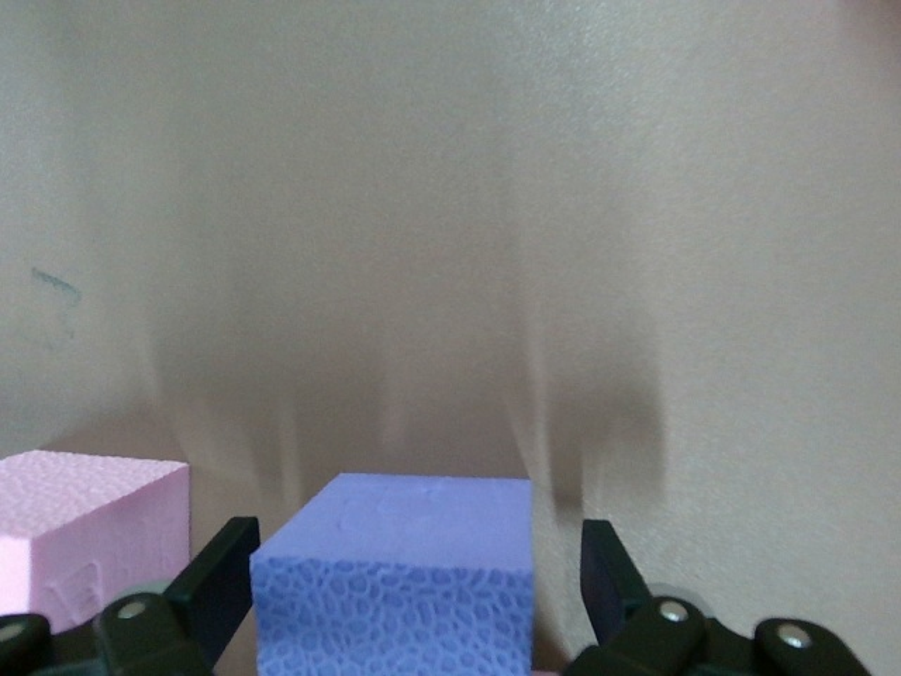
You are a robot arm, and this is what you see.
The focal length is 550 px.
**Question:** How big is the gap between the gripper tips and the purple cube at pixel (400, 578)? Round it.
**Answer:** It measures 6 cm.

